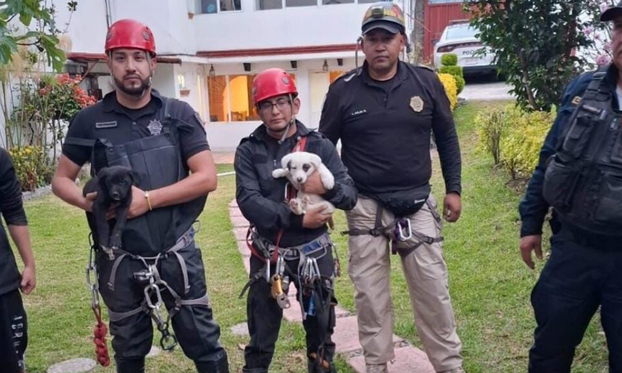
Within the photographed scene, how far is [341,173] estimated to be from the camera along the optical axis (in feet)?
11.2

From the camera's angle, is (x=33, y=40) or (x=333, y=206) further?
(x=33, y=40)

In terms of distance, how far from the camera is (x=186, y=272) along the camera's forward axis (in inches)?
123

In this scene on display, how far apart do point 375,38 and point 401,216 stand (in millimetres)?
968

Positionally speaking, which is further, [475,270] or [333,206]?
[475,270]

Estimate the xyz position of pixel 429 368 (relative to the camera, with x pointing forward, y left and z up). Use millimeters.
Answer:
(4050, -714, -1098)

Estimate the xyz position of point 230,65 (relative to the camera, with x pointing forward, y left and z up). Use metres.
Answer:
(17.83, 2.14, 3.21)

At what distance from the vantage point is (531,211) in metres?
3.19

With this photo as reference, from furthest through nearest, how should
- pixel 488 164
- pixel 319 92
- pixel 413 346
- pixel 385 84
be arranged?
pixel 319 92, pixel 488 164, pixel 413 346, pixel 385 84

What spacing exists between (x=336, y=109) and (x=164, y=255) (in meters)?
1.27

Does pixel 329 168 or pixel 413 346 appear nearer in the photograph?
pixel 329 168

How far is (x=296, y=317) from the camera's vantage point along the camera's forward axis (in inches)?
196

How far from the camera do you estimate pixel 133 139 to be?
10.1 feet

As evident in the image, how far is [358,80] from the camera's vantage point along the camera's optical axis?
375 centimetres

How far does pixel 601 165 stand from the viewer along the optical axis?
8.97ft

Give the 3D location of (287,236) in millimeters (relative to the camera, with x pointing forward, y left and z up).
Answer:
(3369, 118, -250)

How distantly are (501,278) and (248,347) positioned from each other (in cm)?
271

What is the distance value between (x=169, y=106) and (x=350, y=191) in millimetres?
977

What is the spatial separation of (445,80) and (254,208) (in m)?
10.5

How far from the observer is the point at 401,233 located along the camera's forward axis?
367cm

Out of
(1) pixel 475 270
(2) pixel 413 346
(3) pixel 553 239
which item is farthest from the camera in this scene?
(1) pixel 475 270

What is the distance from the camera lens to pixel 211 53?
17.4m

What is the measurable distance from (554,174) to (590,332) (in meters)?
1.90
